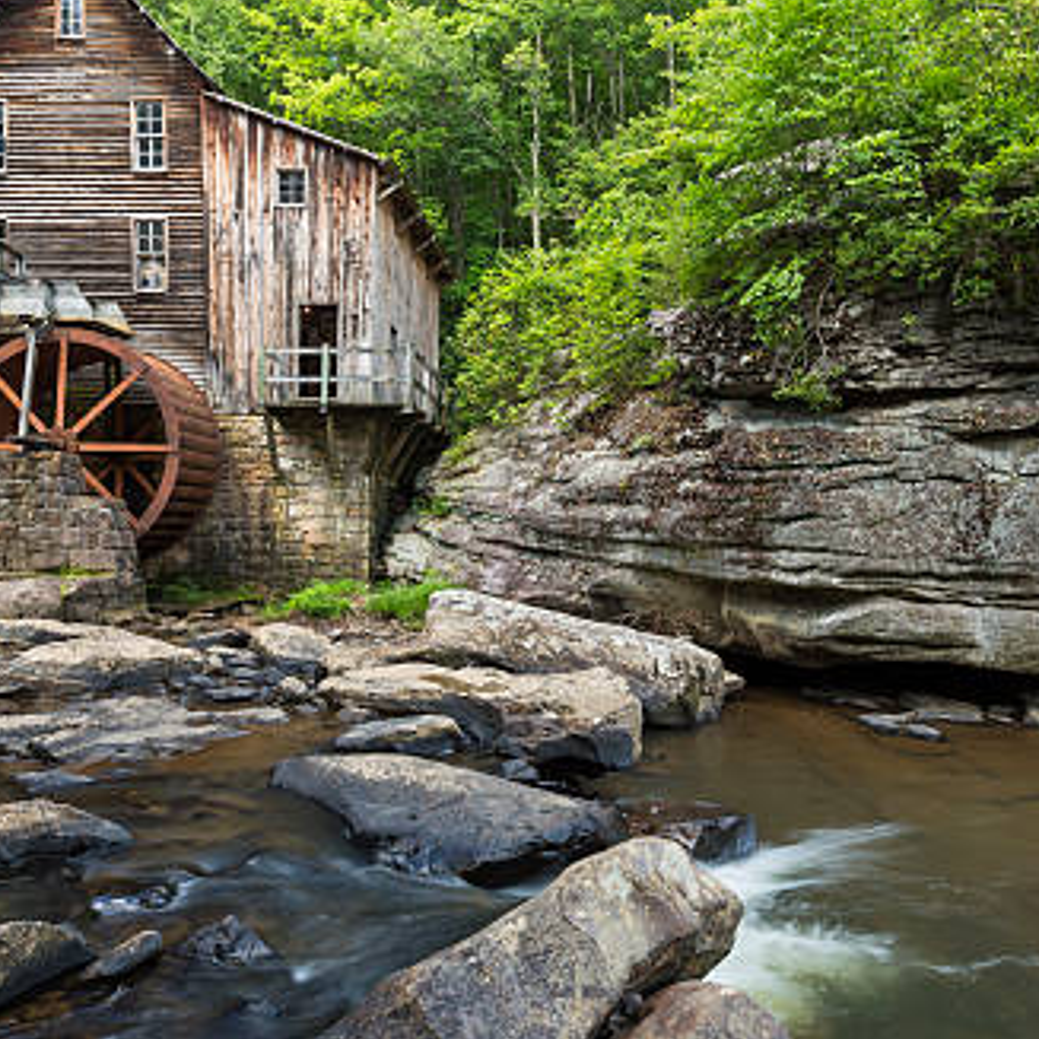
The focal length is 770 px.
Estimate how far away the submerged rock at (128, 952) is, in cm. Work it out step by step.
Endpoints: (84, 979), (162, 935)
True size ≈ 33.4 cm
Size in the image = √((162 - 84)² + (979 - 935)²) = 90 px
Distance from the camera = focal length × true size / size in the image = 770 × 33.4 / 90 = 285.8 cm
